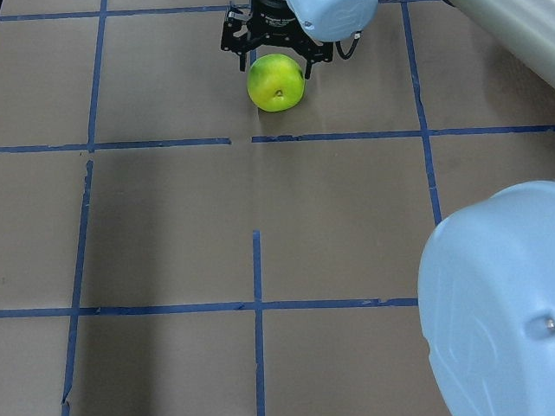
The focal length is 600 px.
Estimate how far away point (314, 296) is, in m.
0.786
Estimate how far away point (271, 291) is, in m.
0.793
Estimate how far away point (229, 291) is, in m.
0.795
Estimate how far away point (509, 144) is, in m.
0.862
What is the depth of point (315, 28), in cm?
56.2
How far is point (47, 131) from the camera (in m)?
0.907
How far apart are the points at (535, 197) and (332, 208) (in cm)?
57.4
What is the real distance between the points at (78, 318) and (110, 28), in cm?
45.9
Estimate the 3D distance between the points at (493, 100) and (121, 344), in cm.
62.6
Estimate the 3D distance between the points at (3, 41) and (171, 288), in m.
0.501
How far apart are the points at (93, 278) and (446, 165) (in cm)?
51.1
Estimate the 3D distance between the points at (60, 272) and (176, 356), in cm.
19.6
